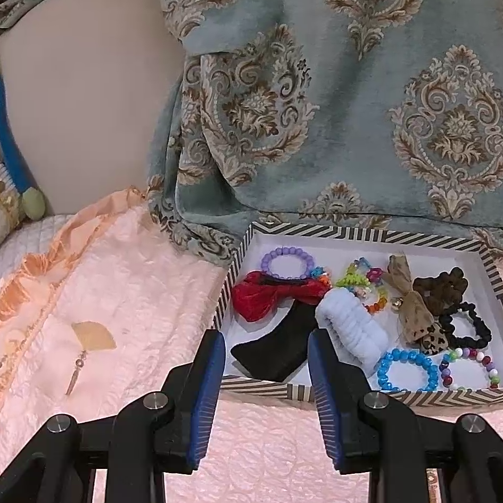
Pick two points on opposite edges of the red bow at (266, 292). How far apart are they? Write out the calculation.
Actual span: about 9.7 cm
Endpoints: (232, 302), (315, 279)
Span in the image = sqrt((315 - 232)^2 + (302 - 279)^2) = 86 px
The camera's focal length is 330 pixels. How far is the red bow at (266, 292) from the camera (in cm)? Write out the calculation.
Depth = focal length * actual span / span in the image = 330 * 9.7 / 86 = 37.2 cm
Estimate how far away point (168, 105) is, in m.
0.437
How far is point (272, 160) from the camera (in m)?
0.457
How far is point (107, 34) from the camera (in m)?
0.431
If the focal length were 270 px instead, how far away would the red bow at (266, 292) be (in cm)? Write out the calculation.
Depth = focal length * actual span / span in the image = 270 * 9.7 / 86 = 30.5 cm
